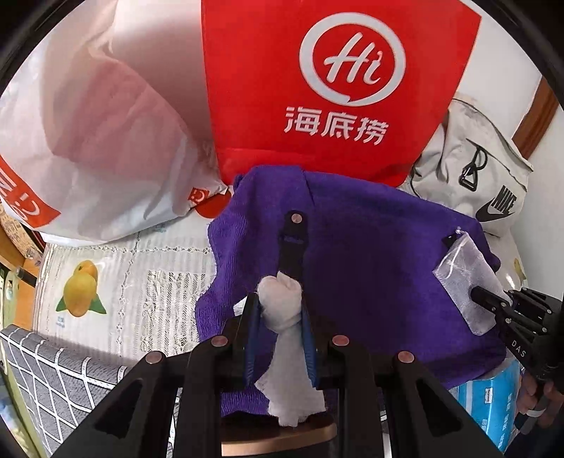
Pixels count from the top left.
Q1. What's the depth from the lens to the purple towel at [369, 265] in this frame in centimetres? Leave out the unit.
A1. 20.2

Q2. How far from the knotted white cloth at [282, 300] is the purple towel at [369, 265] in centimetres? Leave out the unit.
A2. 12.8

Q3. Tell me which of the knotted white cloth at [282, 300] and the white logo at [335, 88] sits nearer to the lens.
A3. knotted white cloth

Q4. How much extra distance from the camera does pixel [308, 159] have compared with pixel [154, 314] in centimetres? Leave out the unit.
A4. 4.1

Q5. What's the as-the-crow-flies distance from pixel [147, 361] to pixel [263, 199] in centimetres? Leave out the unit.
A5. 16.5

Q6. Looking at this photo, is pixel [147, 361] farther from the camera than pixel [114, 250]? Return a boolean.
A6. False

